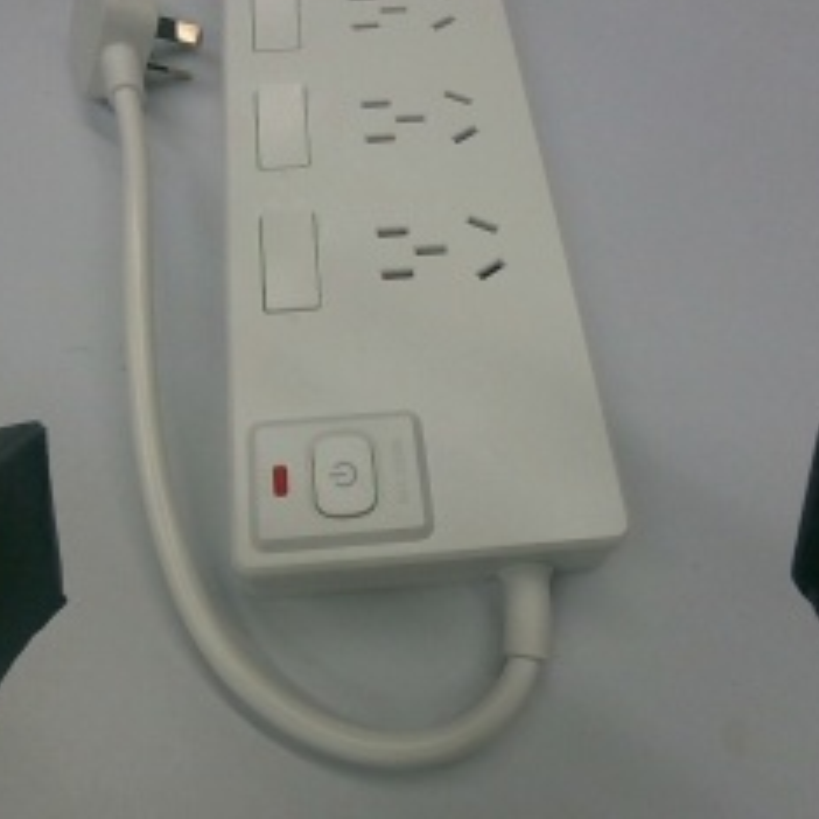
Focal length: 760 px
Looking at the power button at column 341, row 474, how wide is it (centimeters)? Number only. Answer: 1.3
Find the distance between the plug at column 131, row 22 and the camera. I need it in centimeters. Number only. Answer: 22.3
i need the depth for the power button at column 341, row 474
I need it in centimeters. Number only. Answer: 16.4
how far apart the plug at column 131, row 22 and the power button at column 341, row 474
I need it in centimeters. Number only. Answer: 15.4
